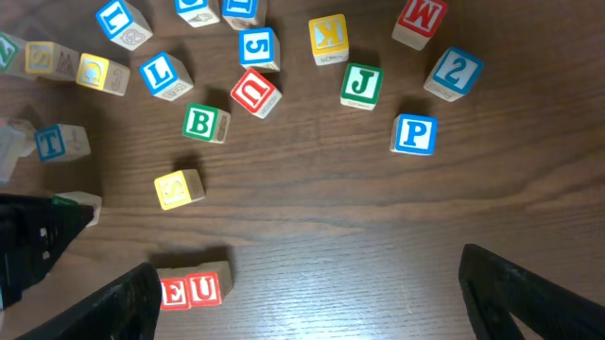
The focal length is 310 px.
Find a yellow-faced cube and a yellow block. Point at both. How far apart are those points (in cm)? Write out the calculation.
Yellow-faced cube: at (180, 188), depth ≈ 27.7 cm
Yellow block: at (328, 26), depth ≈ 25.2 cm
Gap across the image ≈ 18.9 cm
Depth gap = 27.7 − 25.2 = 2.5 cm
Total distance = √(gap across the image² + depth gap²) = √(18.9² + 2.5²) = 19.1 cm
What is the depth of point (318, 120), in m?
0.286
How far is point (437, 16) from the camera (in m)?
0.239
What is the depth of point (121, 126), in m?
0.316
